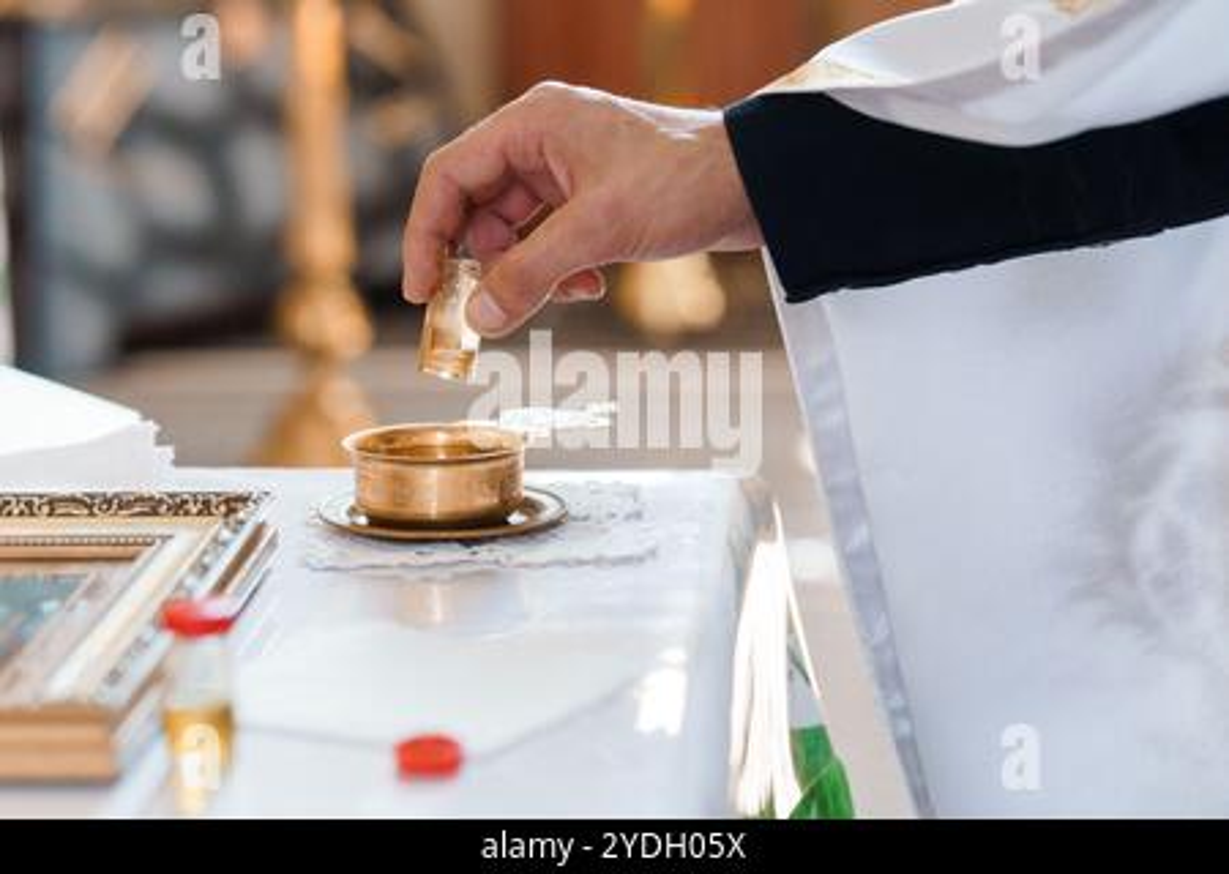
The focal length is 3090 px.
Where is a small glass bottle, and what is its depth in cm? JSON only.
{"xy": [198, 700], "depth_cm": 109.0}
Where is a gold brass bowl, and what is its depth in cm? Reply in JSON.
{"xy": [438, 473], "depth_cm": 131.2}
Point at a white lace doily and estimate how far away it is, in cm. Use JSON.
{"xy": [555, 547], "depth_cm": 131.5}
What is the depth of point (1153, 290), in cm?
141.7
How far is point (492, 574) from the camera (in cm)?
127.9
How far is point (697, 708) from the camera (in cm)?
112.9
